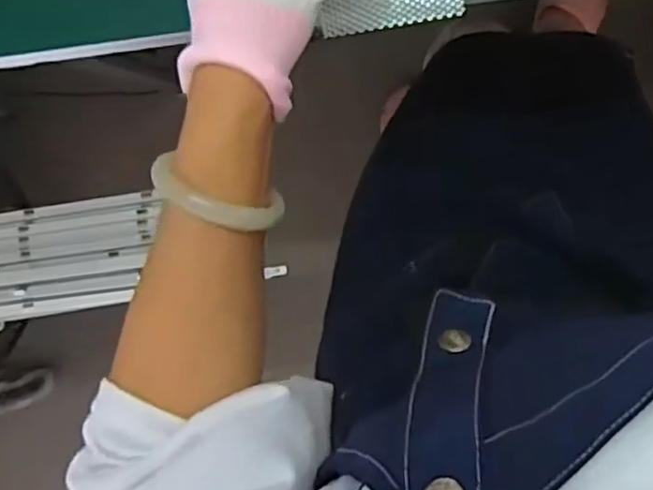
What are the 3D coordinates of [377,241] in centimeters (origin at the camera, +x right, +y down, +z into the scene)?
(4.8, -0.6, 59.2)

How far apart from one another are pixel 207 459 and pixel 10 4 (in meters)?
0.483

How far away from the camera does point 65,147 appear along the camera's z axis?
1.218 meters

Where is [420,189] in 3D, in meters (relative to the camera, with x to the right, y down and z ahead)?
(0.087, -0.052, 0.601)

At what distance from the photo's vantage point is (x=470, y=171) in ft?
1.996

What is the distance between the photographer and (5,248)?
657 mm

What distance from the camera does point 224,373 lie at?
1.159 ft

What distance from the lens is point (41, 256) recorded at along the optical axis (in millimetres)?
663

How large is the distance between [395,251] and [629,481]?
1.236 feet

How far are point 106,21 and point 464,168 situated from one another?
1.226ft

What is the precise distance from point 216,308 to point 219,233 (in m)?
0.037

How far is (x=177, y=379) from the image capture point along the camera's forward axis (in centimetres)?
35.0

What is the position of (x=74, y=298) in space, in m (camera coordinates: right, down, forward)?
(-0.221, 0.043, 0.681)

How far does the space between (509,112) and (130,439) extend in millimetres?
430

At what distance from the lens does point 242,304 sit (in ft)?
1.150

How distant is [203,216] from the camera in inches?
12.93

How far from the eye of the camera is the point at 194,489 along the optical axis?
28.2 centimetres
